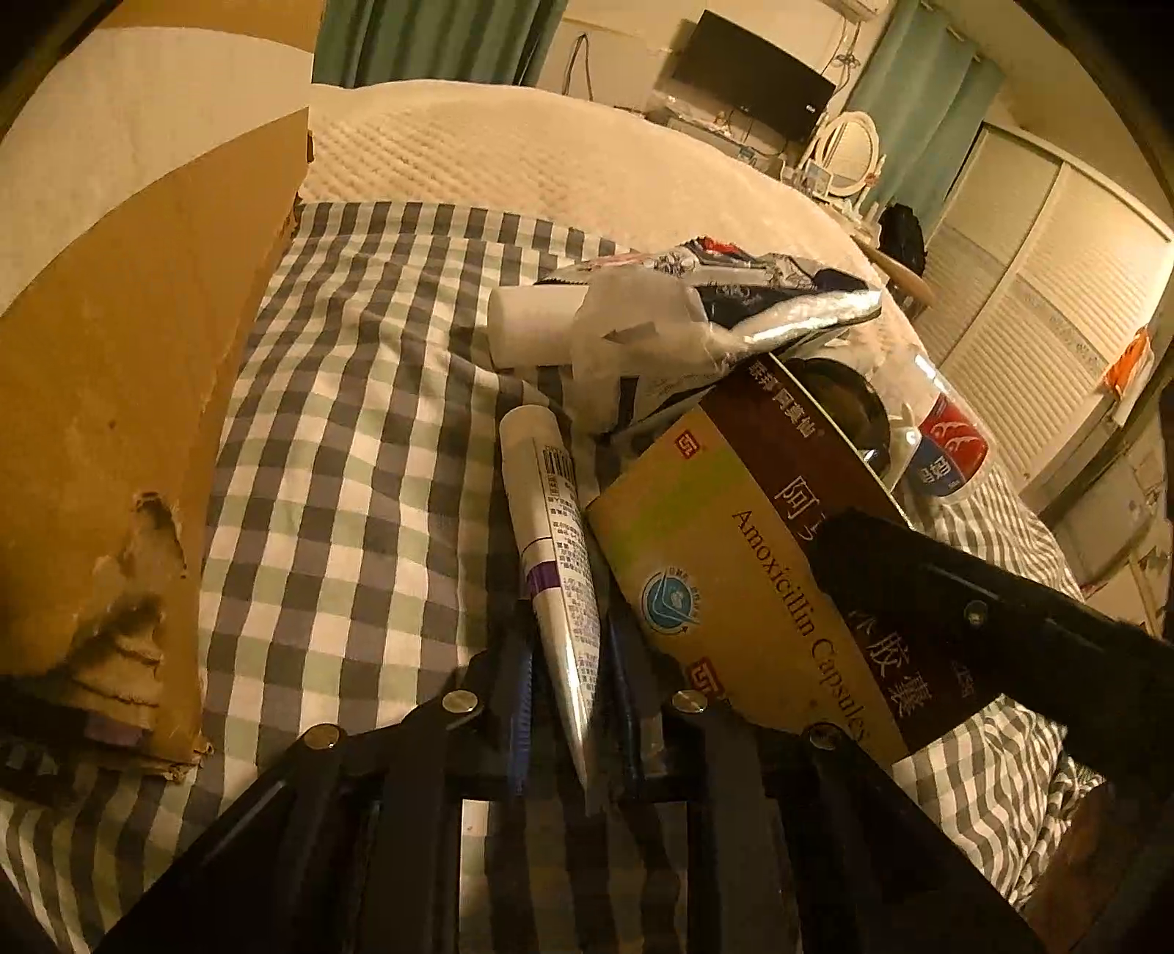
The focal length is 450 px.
How wide does the hand have to open to take the white tube @ x=536, y=461 in mm? Roughly is fine. Answer in JSON. Answer: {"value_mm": 15}
Looking at this photo, what's the depth of the white tube @ x=536, y=461 in mm? Roughly is fine. Answer in JSON. Answer: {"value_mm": 119}
Along the viewing direction, how far away is the cardboard box @ x=703, y=531 in mm? Roughly is fine. Answer in JSON. Answer: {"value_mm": 102}
